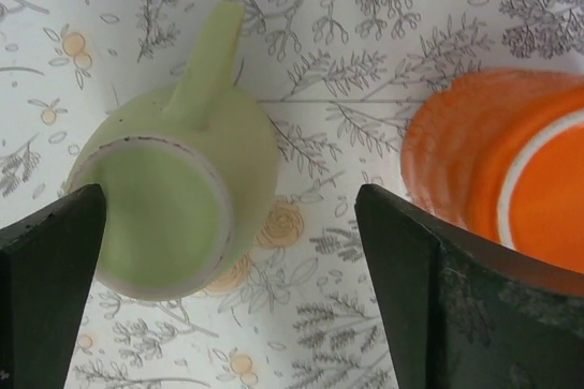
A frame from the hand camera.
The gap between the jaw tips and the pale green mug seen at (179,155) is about 0.02 meters.
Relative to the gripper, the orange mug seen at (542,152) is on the right.
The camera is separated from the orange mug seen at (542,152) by 0.15 meters.
